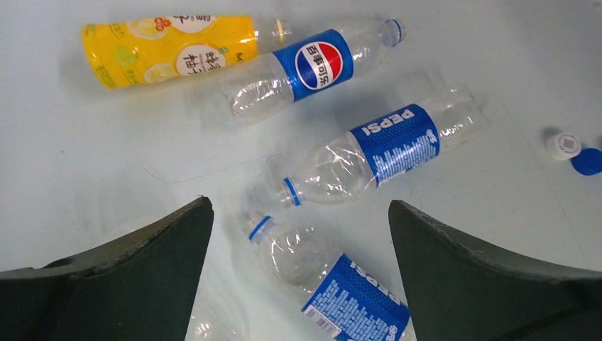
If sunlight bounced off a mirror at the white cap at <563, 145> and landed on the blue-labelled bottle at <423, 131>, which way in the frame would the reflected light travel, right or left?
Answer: Left
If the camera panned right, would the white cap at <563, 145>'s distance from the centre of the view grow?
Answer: No
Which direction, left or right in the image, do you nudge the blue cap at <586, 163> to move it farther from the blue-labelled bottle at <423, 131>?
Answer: Right
